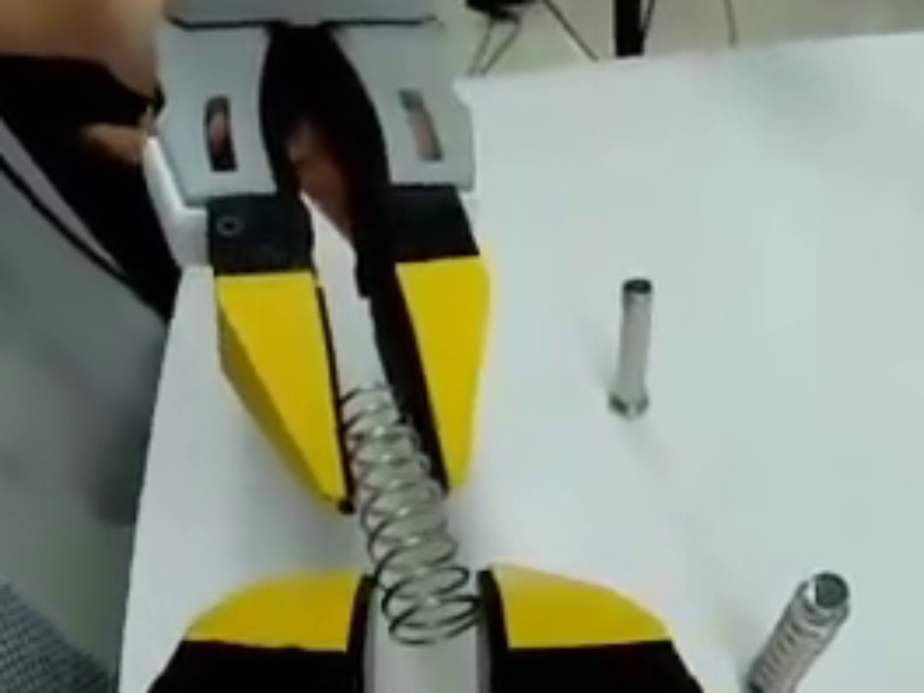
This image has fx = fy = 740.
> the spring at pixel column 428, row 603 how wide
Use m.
0.016 m.
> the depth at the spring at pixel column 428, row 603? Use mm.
118 mm.
